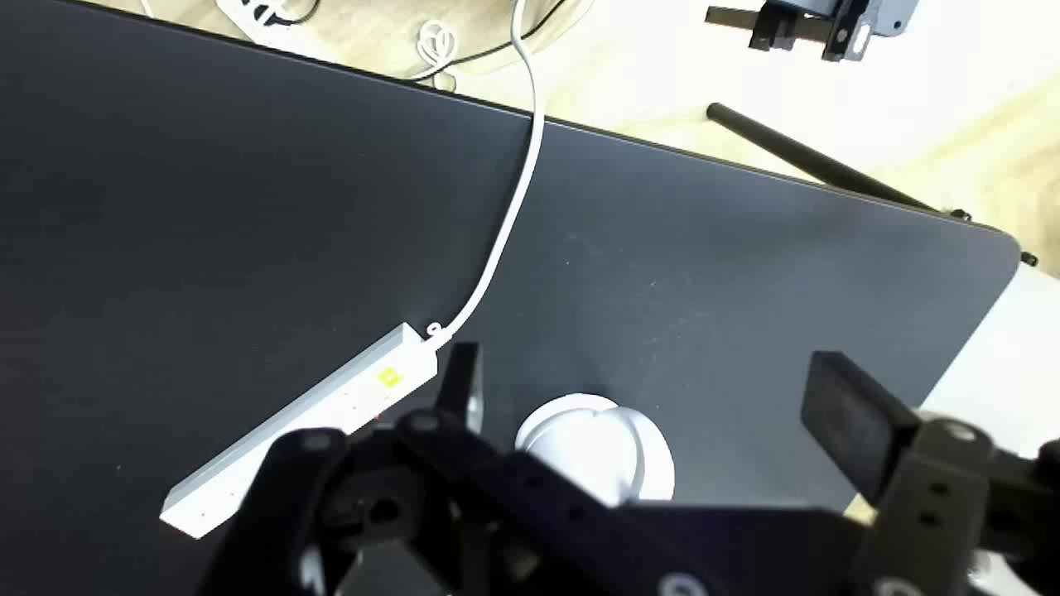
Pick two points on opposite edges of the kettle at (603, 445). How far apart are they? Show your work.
True span ≈ 17.4 cm
Opposite edges: (540, 406), (674, 490)
Span in pixels = √((674 - 540)² + (490 - 406)²) = 158 px
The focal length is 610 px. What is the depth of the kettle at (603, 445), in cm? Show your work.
Distance from the camera = focal length · true span / span in pixels = 610 · 17.4 / 158 = 67.2 cm
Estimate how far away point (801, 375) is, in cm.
74.2
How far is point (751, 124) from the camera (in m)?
1.39
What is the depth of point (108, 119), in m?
0.46
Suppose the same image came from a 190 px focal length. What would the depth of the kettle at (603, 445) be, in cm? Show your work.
Distance from the camera = focal length · true span / span in pixels = 190 · 17.4 / 158 = 20.9 cm
